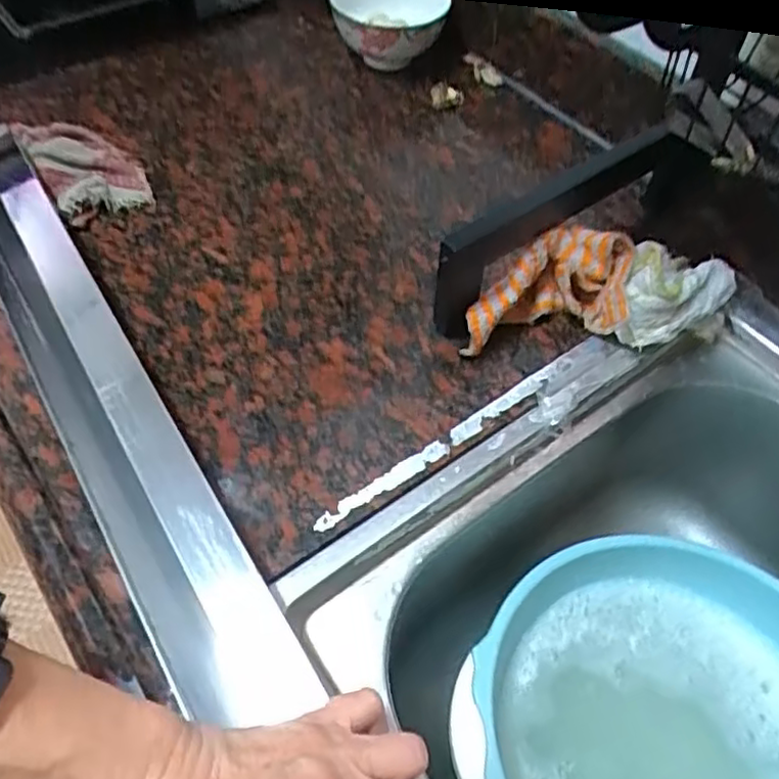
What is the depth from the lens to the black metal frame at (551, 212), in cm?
51.6
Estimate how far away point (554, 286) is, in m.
0.475
